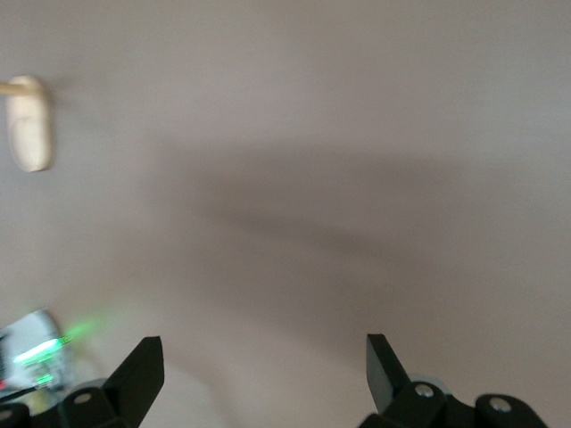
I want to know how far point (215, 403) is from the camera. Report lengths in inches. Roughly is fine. roughly 27 inches
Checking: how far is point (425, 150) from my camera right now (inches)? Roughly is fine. roughly 16 inches
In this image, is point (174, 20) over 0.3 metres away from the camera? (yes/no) yes
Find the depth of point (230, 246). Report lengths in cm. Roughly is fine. roughly 59 centimetres
